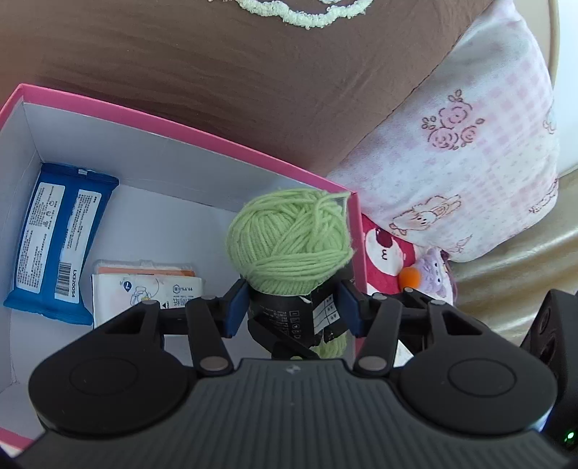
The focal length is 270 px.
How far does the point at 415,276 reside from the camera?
1.392 ft

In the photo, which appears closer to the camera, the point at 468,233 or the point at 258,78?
the point at 258,78

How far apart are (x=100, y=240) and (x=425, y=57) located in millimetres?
320

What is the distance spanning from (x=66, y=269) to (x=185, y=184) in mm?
125

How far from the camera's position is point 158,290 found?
16.5 centimetres

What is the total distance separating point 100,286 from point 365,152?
1.018ft

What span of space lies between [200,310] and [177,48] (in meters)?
0.154

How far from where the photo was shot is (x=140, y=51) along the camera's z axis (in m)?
0.125

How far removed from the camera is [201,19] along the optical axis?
0.407 feet

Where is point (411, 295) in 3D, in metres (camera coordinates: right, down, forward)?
(0.088, 0.053, 0.178)

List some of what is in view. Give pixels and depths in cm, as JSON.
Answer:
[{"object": "blue packet", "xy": [61, 238], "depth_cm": 15.2}, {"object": "white tissue pack", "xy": [144, 288], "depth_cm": 15.9}, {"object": "red plush toy", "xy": [386, 256], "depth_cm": 43.6}, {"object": "brown cushion", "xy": [253, 72], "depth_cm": 16.3}, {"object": "pink box", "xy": [180, 130], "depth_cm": 15.3}, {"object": "pink patterned pillow", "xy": [469, 162], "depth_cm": 30.9}]

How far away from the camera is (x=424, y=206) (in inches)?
15.49

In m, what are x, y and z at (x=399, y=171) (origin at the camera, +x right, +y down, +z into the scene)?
(0.141, -0.066, 0.329)

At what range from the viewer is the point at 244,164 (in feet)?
0.629

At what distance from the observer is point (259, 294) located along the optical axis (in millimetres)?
134

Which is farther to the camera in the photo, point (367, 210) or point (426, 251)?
point (426, 251)

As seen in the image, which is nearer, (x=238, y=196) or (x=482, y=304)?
(x=238, y=196)

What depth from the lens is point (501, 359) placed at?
0.049m
